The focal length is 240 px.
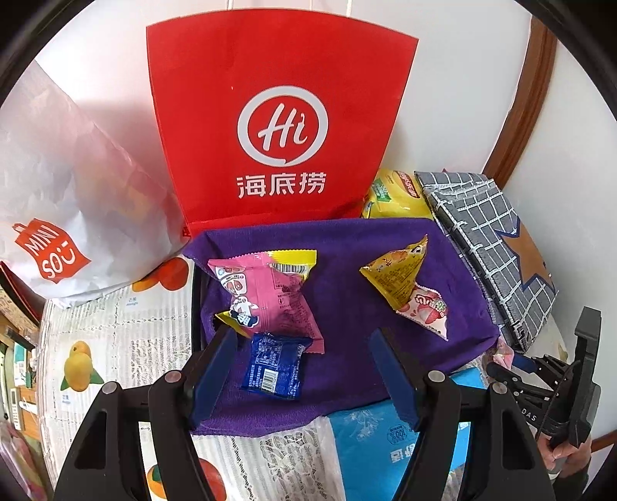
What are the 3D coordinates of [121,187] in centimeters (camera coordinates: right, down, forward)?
(-17.9, -7.9, 17.2)

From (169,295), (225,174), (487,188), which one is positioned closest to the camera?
(225,174)

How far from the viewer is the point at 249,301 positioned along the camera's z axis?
0.184 meters

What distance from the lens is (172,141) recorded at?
0.162 meters

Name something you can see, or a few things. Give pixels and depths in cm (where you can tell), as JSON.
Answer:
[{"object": "strawberry packet", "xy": [426, 312], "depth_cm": 23.1}, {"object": "purple towel", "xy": [339, 278], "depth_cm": 27.5}, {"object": "small blue packet", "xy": [276, 365], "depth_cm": 18.6}, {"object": "pink packet", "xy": [269, 292], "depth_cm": 18.7}, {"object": "yellow packet", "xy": [397, 273], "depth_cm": 24.5}, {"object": "white Miniso bag", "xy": [58, 200]}]

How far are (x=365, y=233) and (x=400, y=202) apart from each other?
85 millimetres

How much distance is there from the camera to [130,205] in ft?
0.611

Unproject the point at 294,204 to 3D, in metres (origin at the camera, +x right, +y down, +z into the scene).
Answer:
(-0.011, -0.072, 0.261)

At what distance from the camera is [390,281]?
248 millimetres

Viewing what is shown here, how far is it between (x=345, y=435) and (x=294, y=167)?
0.237 meters

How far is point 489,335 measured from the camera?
20.9cm

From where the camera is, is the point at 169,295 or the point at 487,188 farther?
the point at 487,188

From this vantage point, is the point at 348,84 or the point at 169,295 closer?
the point at 348,84

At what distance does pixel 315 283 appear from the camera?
267 mm

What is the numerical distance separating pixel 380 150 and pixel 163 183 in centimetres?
28.1

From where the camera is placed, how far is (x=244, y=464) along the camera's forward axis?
0.490 ft

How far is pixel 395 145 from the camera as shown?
353 mm

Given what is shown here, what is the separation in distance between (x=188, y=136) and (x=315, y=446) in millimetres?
295
